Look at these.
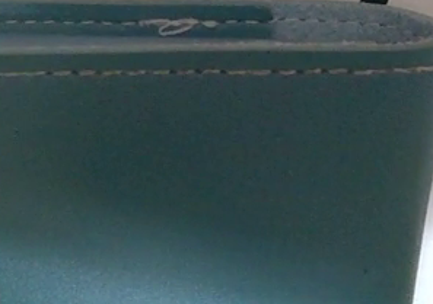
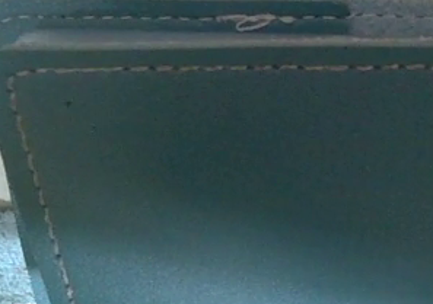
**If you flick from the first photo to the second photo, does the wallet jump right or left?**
Right.

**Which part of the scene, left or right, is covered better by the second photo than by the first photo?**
Left.

